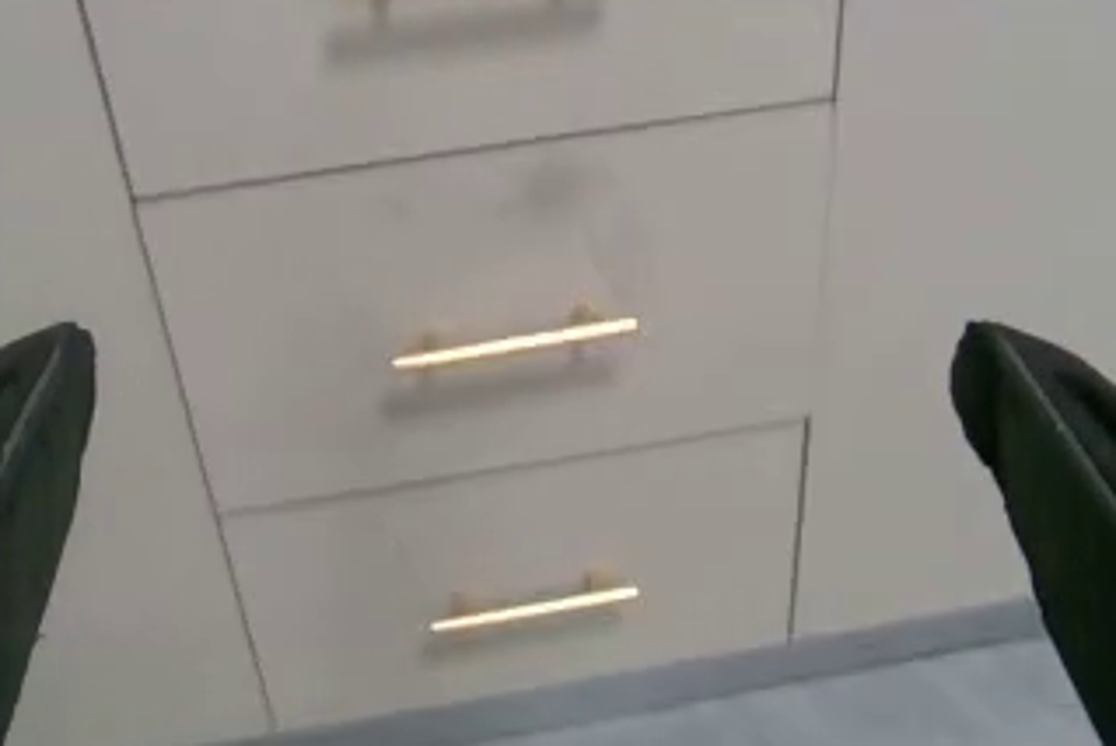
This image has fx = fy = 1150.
Could you tell me how long the drawers is in the real world? No need to be exact.
39 centimetres
